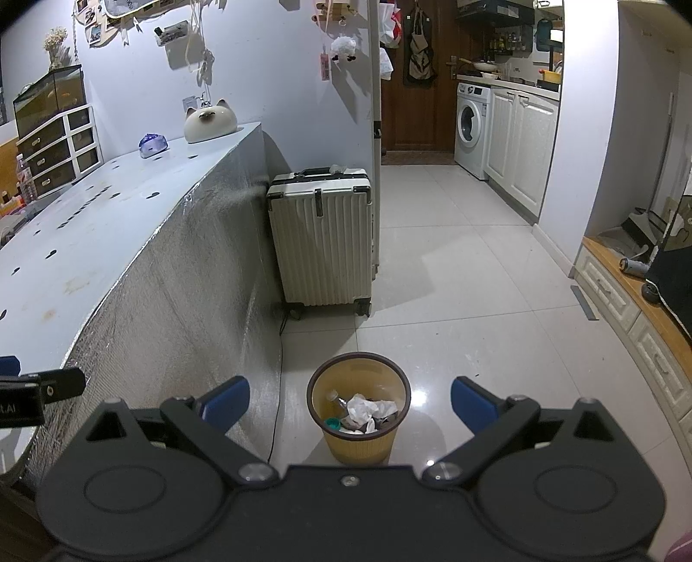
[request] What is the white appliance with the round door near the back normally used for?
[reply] It is normally used for washing clothes.
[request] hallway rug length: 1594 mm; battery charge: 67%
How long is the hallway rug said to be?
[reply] 1594 mm
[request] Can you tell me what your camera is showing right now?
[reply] I see a room with a pale tiled floor, where a bin holding some rubbish stands in front of my gripper, a light suitcase is beside a long counter, and a washing machine and white cabinets are further back.
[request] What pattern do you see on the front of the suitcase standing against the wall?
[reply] It has straight vertical ridges running down it.
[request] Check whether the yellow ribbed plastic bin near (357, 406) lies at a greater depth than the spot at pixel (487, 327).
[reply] no
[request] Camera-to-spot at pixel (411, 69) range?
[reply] about 248.3 cm
